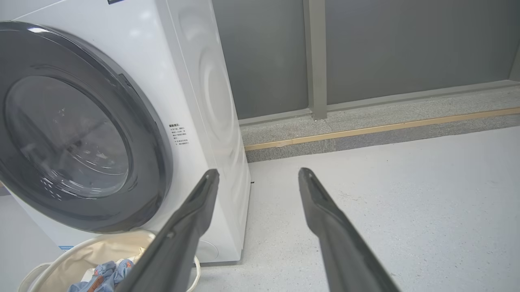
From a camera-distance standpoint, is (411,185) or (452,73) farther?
(452,73)

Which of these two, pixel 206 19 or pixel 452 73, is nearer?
pixel 206 19

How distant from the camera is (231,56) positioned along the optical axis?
4.002 feet

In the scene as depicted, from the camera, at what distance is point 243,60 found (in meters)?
1.23

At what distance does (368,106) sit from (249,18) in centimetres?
91.8

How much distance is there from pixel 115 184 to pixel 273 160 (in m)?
0.80

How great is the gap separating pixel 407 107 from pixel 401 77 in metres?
0.20

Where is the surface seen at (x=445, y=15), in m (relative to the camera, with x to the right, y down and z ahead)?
(1.066, -0.741, 1.073)

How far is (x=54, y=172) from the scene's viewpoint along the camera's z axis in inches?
20.26

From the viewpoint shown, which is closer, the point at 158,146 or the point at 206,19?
the point at 158,146

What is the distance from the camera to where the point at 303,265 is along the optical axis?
593 mm

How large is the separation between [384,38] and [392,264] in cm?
118.9

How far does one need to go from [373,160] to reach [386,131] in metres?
0.20

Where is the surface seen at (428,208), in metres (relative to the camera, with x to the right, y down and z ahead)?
(0.599, 0.226, 0.685)

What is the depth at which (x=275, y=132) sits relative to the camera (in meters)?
1.24

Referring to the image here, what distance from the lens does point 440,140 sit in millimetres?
1036

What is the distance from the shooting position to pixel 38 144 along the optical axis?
0.48 metres

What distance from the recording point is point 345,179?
0.91 metres

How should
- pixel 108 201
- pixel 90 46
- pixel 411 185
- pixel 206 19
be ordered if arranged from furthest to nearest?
pixel 411 185 > pixel 206 19 > pixel 108 201 > pixel 90 46

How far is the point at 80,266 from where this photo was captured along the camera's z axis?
539 millimetres

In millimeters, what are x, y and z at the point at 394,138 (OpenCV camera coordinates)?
(746, -38, 1086)

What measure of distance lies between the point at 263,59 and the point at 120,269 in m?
1.17

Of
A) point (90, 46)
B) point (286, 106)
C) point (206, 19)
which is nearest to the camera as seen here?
point (90, 46)
